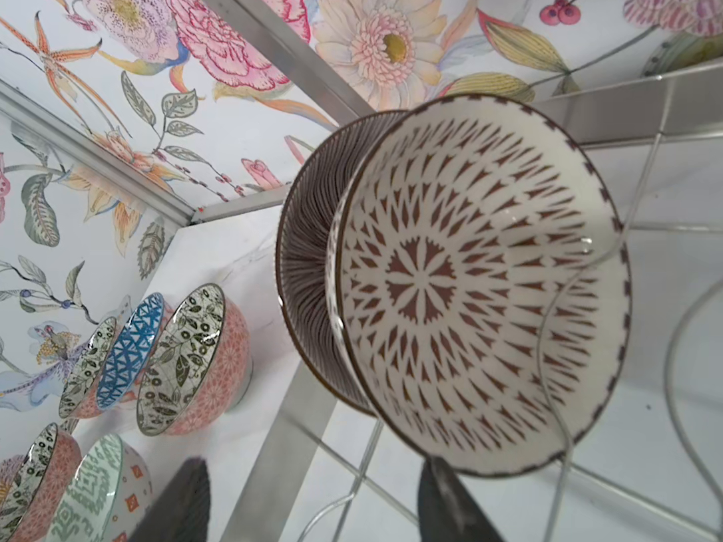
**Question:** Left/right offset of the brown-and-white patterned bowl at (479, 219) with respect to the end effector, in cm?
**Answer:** 7.4 centimeters to the right to line up with the brown-and-white patterned bowl at (479, 219).

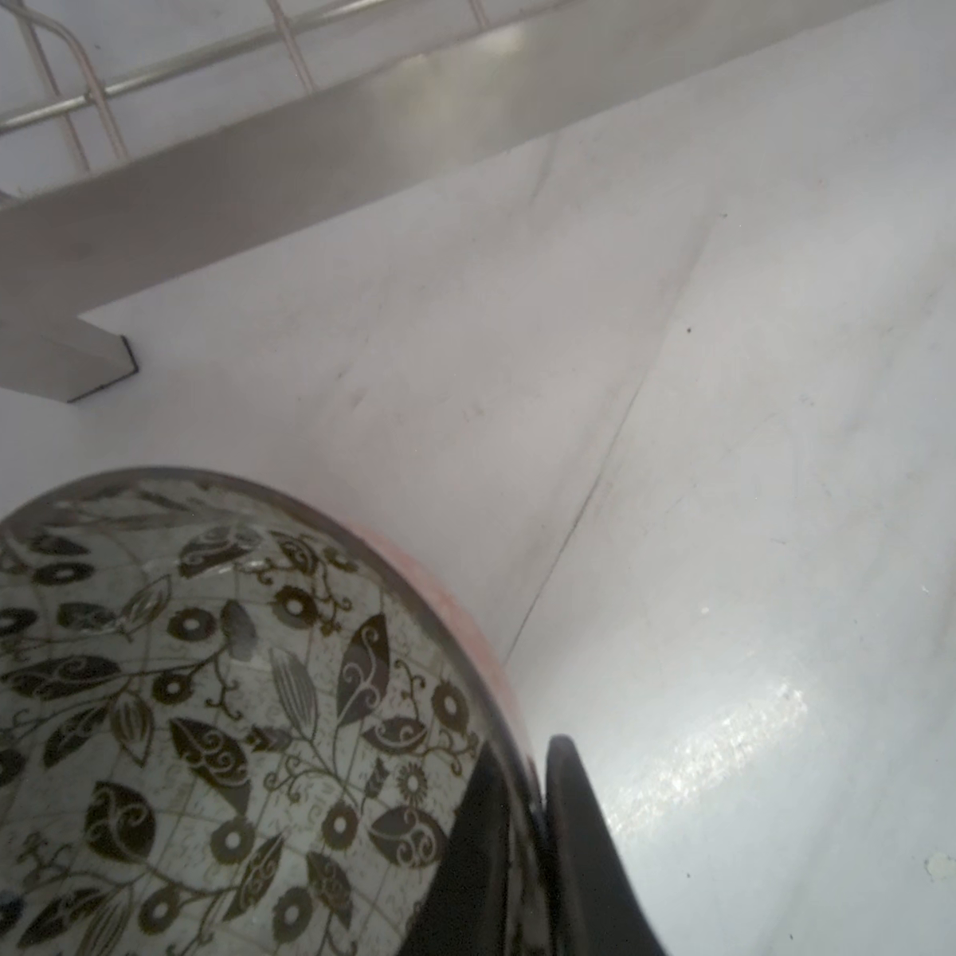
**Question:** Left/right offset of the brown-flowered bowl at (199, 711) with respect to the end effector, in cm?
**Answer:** 7.3 centimeters to the left to line up with the brown-flowered bowl at (199, 711).

